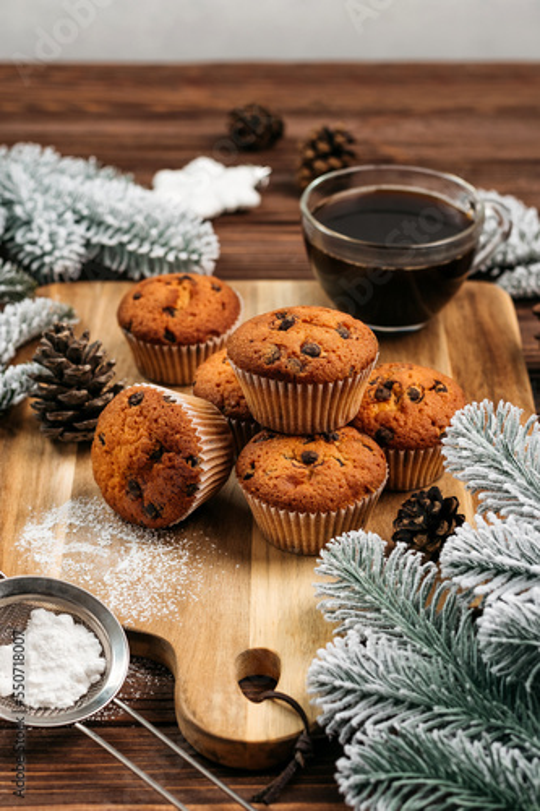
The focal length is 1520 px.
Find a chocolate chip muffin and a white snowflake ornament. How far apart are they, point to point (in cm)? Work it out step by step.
Chocolate chip muffin: pixel (302, 367), depth ≈ 71.4 cm
White snowflake ornament: pixel (213, 185), depth ≈ 98.5 cm
Gap across the image ≈ 13.5 cm
Depth gap = 98.5 - 71.4 = 27.1 cm
Distance = √(gap across the image² + depth gap²) = √(13.5² + 27.1²) = 30.3 cm
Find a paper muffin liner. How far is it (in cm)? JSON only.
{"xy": [302, 401], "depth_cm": 71.7}
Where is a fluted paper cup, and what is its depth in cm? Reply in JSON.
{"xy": [308, 523], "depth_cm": 71.1}
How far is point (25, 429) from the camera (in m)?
0.801
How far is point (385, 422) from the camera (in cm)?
74.8
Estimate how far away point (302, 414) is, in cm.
72.0
